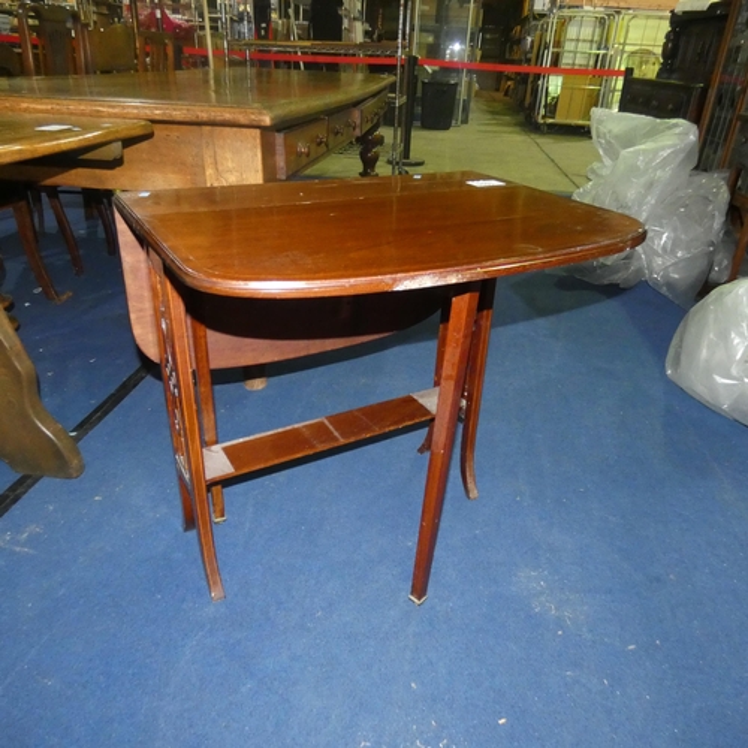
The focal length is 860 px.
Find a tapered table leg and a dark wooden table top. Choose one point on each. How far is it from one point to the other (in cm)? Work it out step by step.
Tapered table leg: at (184, 419), depth ≈ 140.4 cm
Dark wooden table top: at (367, 235), depth ≈ 129.2 cm
Offset in the image plane ≈ 41.3 cm
Depth offset = 140.4 - 129.2 = 11.2 cm
Total distance = sqrt(offset in the image plane^2 + depth offset^2) = sqrt(41.3^2 + 11.2^2) = 42.8 cm
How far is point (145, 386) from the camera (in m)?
2.051
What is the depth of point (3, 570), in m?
1.550
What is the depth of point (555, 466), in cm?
186.6
